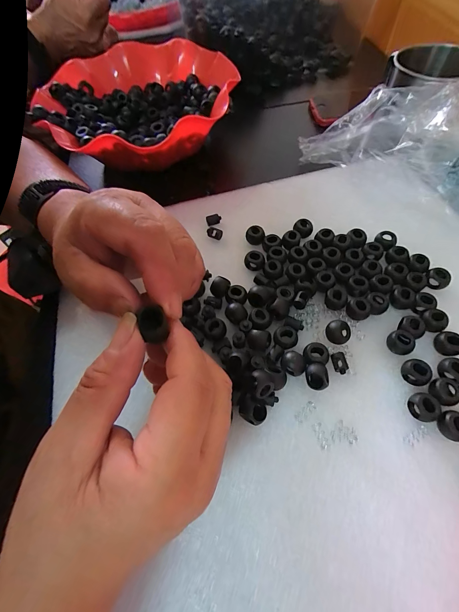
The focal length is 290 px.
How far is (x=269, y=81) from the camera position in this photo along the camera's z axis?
41.2 cm

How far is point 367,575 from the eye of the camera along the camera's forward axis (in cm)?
15.2

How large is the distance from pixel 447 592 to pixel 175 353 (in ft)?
0.613

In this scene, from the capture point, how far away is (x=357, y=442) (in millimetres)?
181

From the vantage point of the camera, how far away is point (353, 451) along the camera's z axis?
17.9cm

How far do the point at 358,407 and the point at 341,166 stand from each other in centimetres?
25.3

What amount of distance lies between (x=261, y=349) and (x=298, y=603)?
138mm

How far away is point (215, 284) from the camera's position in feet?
0.771

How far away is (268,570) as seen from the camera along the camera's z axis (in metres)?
0.156

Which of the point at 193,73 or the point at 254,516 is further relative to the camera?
the point at 193,73

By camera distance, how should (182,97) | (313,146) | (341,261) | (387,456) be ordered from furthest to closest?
(182,97), (313,146), (341,261), (387,456)

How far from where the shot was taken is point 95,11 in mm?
406

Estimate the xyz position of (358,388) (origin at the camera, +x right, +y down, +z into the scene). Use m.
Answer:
(0.090, 0.058, 0.200)

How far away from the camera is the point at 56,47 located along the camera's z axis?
1.398 ft

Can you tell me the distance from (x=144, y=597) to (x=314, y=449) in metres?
0.122

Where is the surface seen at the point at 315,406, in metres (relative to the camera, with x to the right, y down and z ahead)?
(0.058, 0.068, 0.193)

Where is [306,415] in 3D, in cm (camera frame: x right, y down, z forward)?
(5.1, 7.3, 19.1)

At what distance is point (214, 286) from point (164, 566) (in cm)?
17.9

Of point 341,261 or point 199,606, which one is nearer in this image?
point 199,606

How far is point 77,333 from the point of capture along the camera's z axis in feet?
0.777

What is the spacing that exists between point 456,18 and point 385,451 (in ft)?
1.685

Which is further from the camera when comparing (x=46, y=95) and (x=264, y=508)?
(x=46, y=95)

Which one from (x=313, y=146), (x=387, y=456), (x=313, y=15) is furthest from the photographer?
(x=313, y=15)
